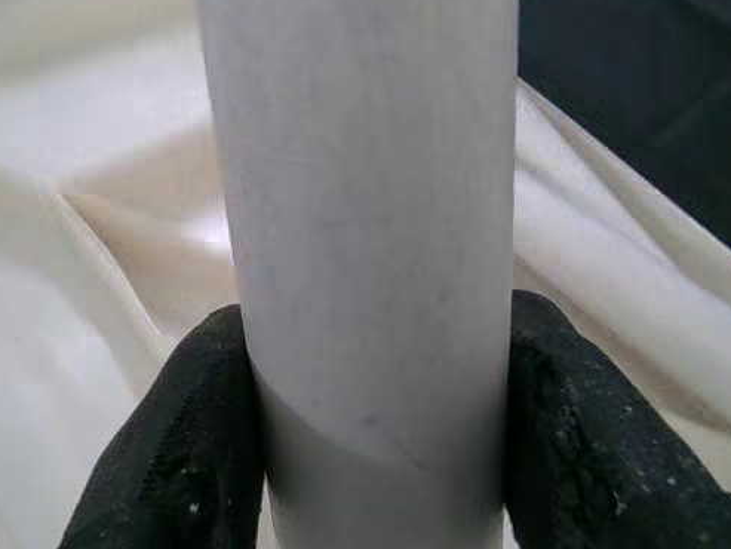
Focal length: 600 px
Find which of the point at (276, 355) and the point at (100, 21) lies farther from the camera.
Answer: the point at (100, 21)
Find which of the point at (82, 89) and the point at (276, 141) lies farther from the camera.
Answer: the point at (82, 89)
distance the point at (264, 120) and the point at (82, 89)
Answer: 229 mm
How far off is the point at (507, 79) from whoever took this picture?
Answer: 63 mm
